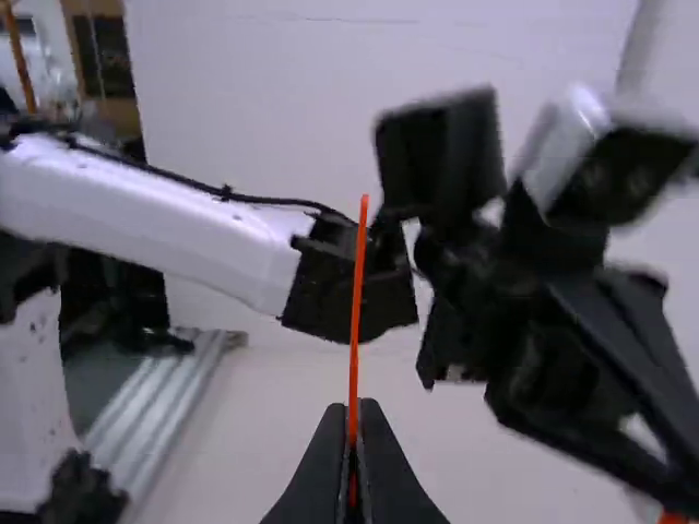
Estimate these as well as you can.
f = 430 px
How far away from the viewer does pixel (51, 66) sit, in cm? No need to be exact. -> Roughly 318 centimeters from the viewpoint.
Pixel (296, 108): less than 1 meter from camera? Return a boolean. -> true
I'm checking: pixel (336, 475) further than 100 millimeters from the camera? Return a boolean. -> false
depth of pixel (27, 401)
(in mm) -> Roughly 326 millimeters.
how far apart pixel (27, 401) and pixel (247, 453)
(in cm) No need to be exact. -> It's about 38 centimeters.
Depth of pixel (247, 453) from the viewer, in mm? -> I'd estimate 646 millimeters.
